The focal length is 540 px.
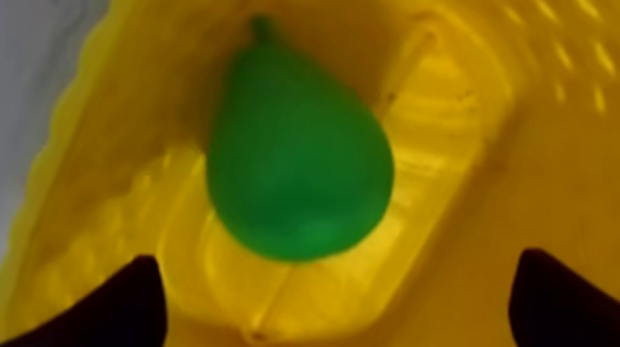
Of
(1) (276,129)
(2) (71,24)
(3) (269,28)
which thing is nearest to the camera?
(1) (276,129)

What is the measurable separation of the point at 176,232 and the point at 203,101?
0.06m

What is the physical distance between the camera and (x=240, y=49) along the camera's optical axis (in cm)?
19.3

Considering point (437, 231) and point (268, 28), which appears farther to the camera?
point (437, 231)

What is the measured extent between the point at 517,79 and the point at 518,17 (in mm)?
35

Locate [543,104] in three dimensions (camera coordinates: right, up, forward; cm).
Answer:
(9.8, 2.9, 20.9)

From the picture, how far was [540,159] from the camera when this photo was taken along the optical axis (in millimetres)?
210

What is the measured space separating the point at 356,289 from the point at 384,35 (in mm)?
116

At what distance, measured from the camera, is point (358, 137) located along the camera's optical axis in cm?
15.9

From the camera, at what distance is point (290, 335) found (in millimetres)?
250

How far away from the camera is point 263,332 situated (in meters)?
0.25

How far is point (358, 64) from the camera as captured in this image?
8.27 inches

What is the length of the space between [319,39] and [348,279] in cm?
11.0

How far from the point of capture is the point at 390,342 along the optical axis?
0.24 metres

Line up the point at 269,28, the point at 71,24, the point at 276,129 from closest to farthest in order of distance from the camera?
1. the point at 276,129
2. the point at 269,28
3. the point at 71,24

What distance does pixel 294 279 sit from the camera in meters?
0.24

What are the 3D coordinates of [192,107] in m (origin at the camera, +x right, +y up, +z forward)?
(-0.045, 0.025, 0.199)

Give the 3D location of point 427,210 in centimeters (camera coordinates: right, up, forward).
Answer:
(5.3, -1.7, 23.6)

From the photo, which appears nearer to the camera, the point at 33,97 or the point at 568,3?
the point at 568,3

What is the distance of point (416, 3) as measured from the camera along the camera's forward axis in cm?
20.1

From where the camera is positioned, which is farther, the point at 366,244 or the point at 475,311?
the point at 366,244

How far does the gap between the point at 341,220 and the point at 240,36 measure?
8.2 centimetres

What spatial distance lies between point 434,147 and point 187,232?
0.11 meters
